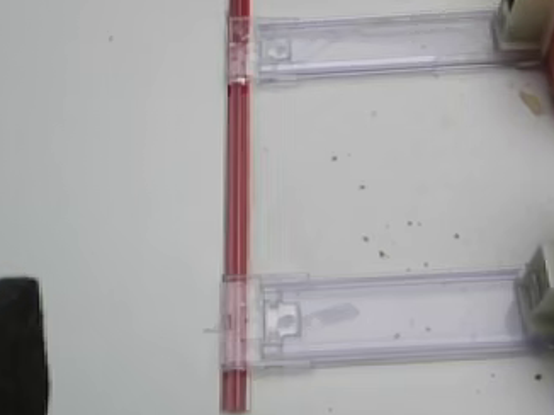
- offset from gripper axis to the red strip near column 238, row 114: 2.7 centimetres left, 6.3 centimetres down
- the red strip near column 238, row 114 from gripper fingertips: 27.8 centimetres
